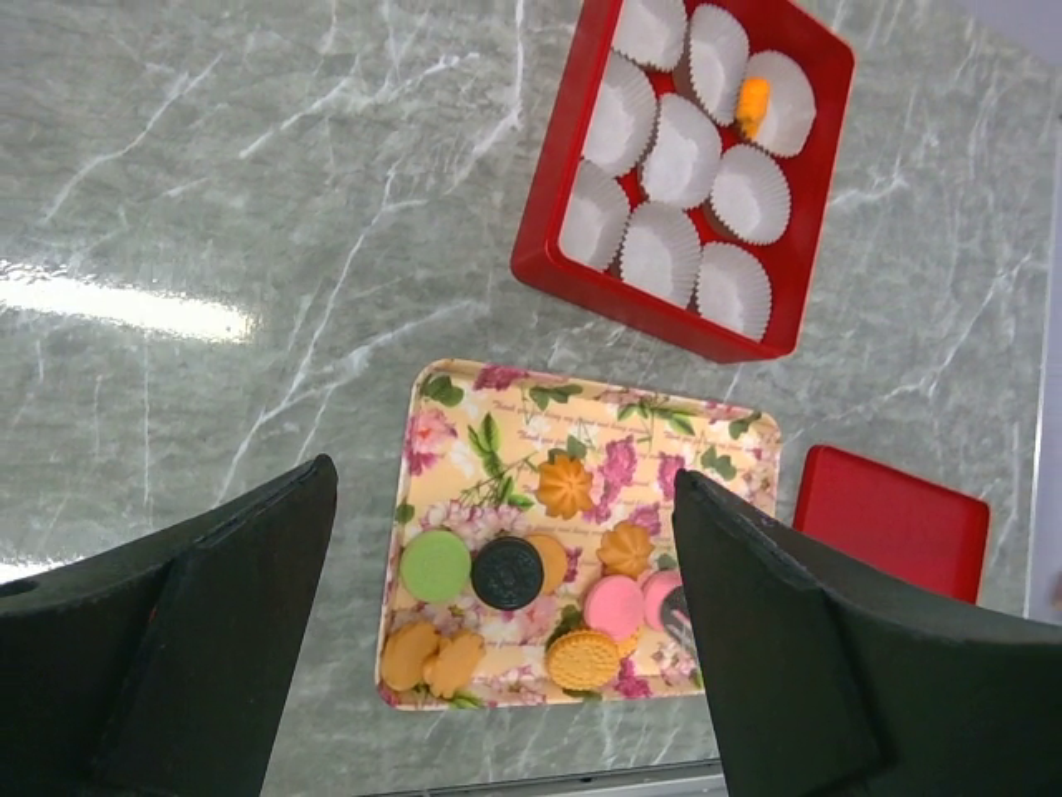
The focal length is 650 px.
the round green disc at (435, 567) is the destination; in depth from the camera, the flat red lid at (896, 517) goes closer
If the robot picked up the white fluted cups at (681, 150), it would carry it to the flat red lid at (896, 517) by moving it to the right in the frame.
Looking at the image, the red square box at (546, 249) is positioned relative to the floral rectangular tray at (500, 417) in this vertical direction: up.
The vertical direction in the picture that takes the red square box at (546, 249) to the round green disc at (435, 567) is down.
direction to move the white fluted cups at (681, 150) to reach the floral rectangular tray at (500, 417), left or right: left
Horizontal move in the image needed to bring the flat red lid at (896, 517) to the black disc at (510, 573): left.
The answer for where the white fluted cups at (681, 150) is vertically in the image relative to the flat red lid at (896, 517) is up.
